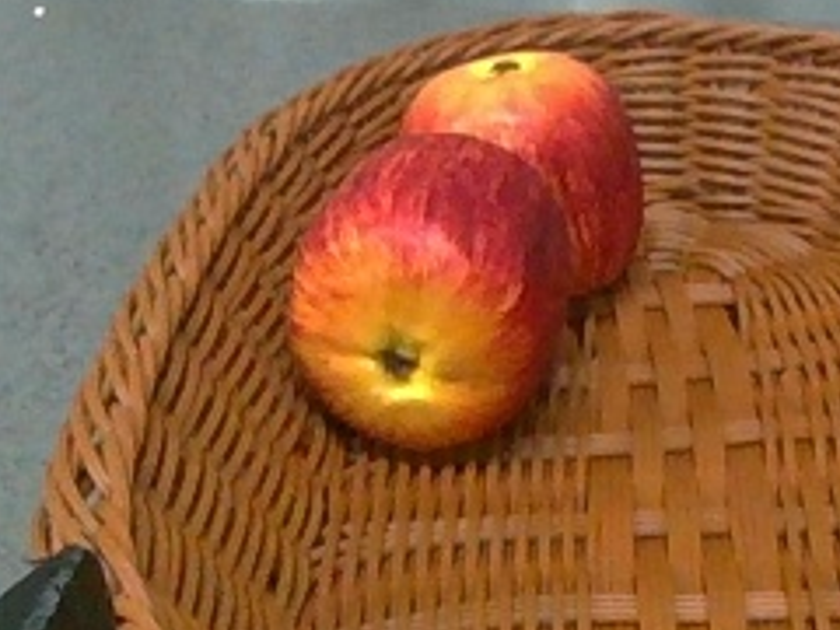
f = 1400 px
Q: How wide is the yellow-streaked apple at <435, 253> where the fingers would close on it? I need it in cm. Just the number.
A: 6.2
